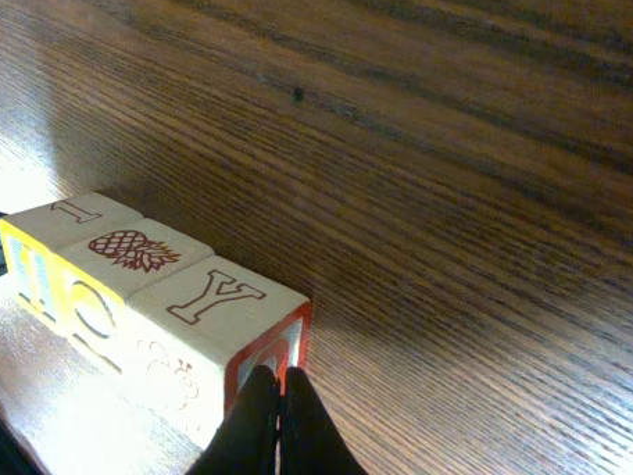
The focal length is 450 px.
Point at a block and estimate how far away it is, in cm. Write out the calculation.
Location: (58, 224)
Endpoints: (19, 296), (86, 194)
Span in the image = sqrt((86 - 19)**2 + (296 - 194)**2) = 122 px
Physical span ~ 3.7 cm
Depth = focal length * physical span / span in the image = 450 * 3.7 / 122 = 13.6 cm
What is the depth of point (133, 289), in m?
0.104
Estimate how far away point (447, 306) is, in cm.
8.7
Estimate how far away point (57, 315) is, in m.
0.124
